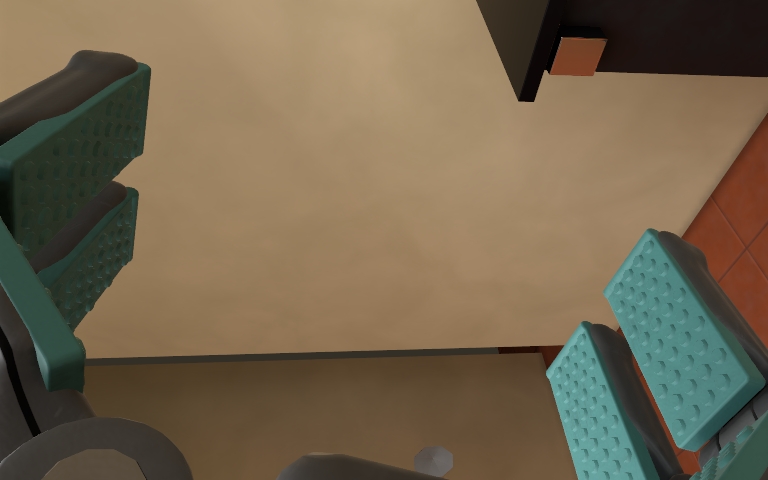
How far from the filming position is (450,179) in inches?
70.28

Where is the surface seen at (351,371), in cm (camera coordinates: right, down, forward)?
(-18.3, 74.0, 320.5)

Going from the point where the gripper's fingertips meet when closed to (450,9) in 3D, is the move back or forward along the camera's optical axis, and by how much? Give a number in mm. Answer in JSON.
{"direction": "forward", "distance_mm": 1238}

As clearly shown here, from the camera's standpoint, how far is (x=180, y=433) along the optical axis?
2.885 m

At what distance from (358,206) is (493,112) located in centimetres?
51.9

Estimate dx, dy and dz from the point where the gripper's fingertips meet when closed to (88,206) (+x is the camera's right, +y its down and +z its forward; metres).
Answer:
(-0.061, -0.007, -0.017)

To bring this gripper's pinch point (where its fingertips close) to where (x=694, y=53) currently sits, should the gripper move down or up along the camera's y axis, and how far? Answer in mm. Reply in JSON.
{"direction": "up", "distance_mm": 332}

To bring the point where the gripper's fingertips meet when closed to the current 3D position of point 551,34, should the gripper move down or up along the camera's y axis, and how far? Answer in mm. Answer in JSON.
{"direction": "up", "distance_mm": 331}

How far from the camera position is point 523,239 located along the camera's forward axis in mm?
2029

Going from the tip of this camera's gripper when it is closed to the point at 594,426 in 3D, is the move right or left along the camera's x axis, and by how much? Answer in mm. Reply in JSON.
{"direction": "right", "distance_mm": 49}

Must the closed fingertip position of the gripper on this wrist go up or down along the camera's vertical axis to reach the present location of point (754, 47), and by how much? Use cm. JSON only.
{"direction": "up", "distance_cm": 34.3}

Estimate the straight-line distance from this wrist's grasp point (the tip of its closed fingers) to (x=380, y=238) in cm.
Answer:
182.5

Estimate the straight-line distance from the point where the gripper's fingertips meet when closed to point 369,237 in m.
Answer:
1.817

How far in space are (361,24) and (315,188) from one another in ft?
1.806

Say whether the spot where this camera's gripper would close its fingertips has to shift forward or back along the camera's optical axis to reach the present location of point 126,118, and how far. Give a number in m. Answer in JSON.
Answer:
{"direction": "back", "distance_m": 0.026}

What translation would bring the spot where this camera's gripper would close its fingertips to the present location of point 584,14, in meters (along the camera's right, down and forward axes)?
(0.332, -0.372, 0.804)

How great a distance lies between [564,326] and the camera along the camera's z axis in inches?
97.83

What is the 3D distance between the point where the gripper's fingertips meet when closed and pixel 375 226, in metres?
1.780

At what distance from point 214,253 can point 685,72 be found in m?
1.490

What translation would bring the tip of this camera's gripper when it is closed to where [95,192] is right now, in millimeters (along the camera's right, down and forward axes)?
(-52, -9, -31)
